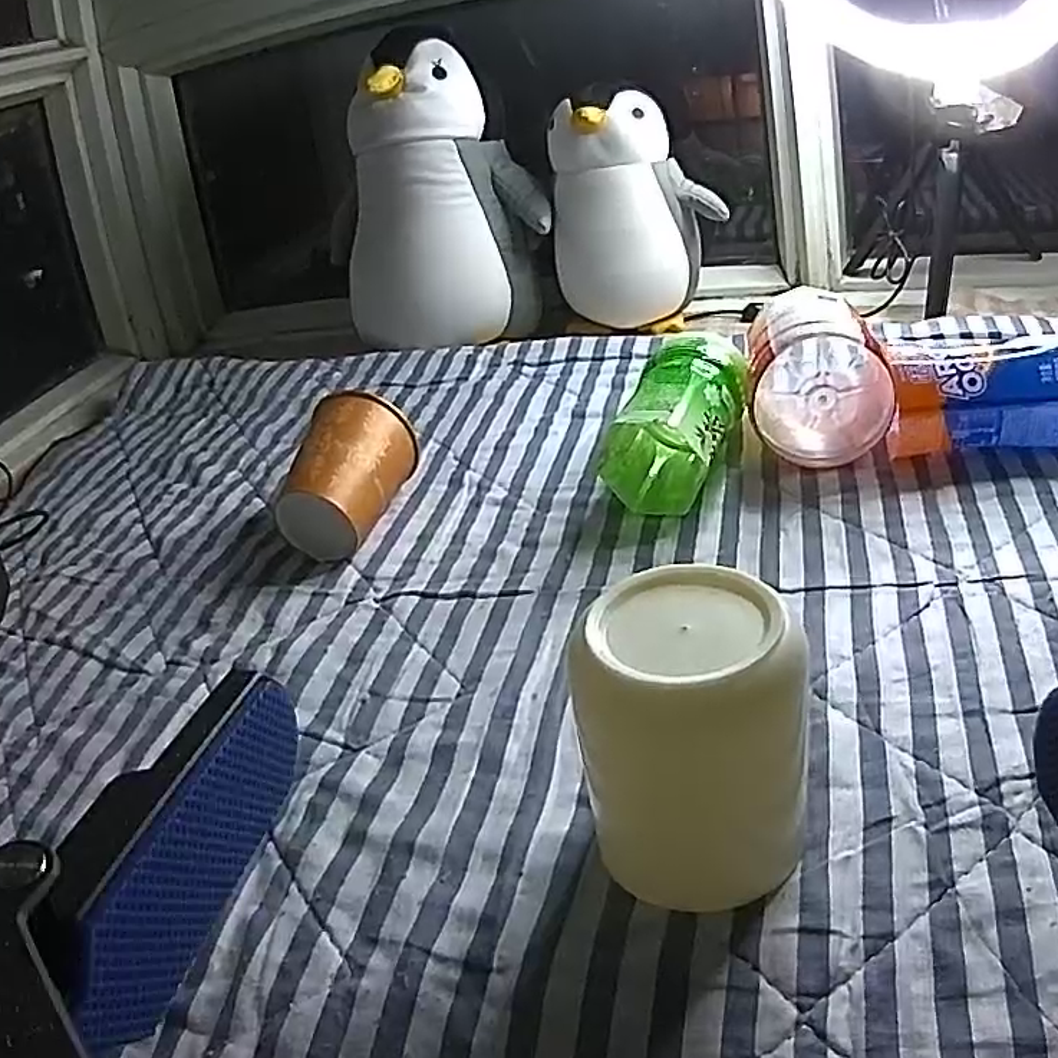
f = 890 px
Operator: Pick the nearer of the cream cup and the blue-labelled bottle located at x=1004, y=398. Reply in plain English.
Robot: From the camera's viewpoint, the closer of the cream cup and the blue-labelled bottle located at x=1004, y=398 is the cream cup.
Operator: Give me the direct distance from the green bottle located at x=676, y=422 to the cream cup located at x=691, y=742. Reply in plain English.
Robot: The distance from the green bottle located at x=676, y=422 to the cream cup is 253 millimeters.
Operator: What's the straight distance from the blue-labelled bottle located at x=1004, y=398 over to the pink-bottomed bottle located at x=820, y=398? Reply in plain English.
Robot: Going straight from the blue-labelled bottle located at x=1004, y=398 to the pink-bottomed bottle located at x=820, y=398 covers 107 millimeters.
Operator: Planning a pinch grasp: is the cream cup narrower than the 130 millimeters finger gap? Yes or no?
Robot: Yes
